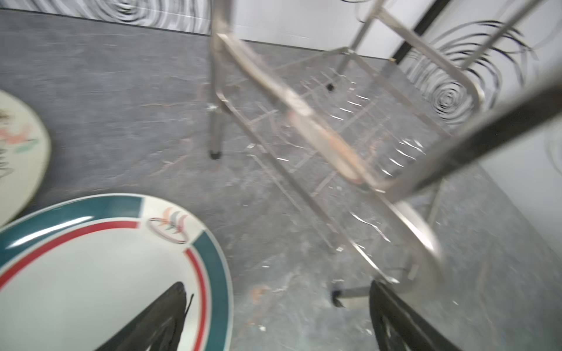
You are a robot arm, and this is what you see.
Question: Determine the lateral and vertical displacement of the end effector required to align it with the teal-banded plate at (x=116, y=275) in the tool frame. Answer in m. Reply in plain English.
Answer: To center the teal-banded plate at (x=116, y=275) on the tool axis, the gripper moves 0.145 meters left and 0.064 meters down.

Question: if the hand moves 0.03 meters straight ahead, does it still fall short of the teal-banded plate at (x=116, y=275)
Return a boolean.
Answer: true

